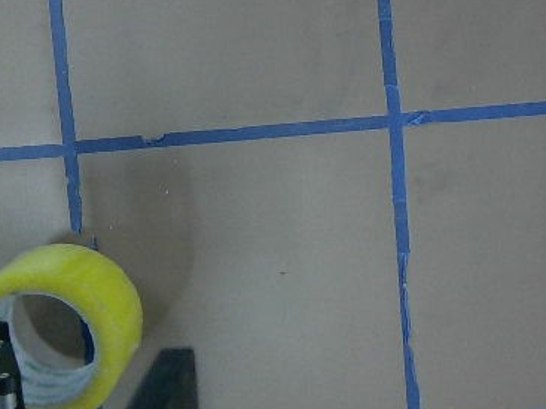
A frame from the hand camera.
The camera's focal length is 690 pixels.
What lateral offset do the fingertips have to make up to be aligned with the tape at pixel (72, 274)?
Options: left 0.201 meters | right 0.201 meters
left 0.201 meters

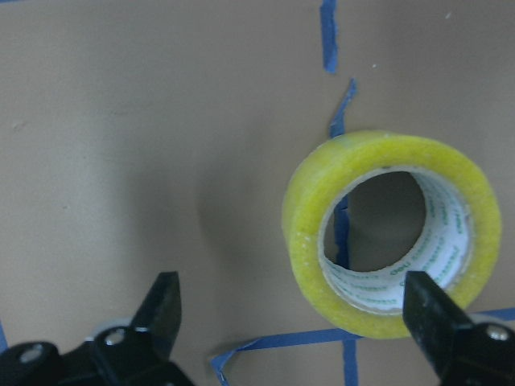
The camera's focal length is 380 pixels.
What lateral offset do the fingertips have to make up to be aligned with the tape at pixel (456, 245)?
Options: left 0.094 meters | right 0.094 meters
right 0.094 meters

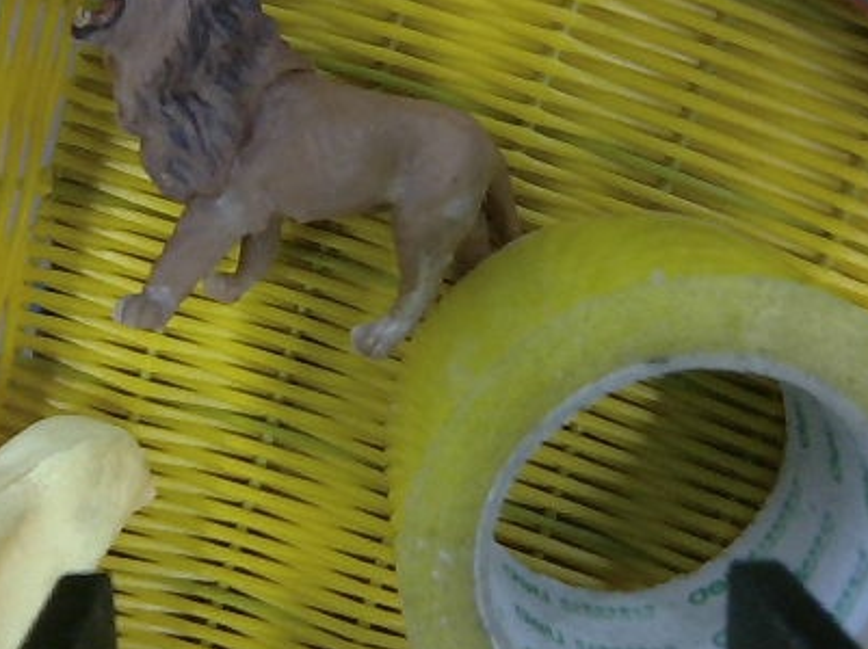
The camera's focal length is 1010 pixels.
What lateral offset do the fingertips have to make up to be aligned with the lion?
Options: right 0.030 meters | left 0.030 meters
left 0.030 meters

